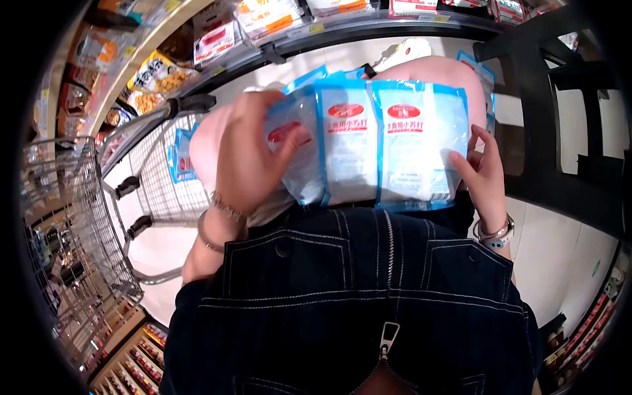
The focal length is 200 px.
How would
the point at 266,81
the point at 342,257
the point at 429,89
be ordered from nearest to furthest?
the point at 342,257 < the point at 429,89 < the point at 266,81

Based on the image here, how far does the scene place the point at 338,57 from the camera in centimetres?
43.6

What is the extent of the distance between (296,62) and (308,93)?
1.108 feet

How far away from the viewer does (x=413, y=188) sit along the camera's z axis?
0.875 feet

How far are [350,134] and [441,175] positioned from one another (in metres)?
0.140

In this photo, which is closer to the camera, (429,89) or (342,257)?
(342,257)

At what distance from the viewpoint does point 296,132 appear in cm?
19.8

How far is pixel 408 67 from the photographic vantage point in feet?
0.835

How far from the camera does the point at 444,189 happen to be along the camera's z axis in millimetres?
258

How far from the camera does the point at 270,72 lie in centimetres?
46.7

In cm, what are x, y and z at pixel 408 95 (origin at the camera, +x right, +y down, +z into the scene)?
(9.9, -12.5, 21.7)

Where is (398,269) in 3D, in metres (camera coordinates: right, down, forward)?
(0.057, 0.060, 0.152)

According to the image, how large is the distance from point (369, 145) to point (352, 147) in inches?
0.90

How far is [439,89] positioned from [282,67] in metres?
0.427

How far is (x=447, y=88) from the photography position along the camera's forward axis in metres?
0.207

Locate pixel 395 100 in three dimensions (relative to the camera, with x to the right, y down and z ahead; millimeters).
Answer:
(82, -118, 221)

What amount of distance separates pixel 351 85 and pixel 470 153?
7.66 inches

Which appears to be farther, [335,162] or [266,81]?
[266,81]

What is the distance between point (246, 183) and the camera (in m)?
0.166

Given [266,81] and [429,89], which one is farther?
[266,81]

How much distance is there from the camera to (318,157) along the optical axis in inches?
10.45

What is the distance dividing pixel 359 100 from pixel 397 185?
12.6cm

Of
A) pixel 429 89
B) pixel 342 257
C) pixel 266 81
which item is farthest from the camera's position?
pixel 266 81
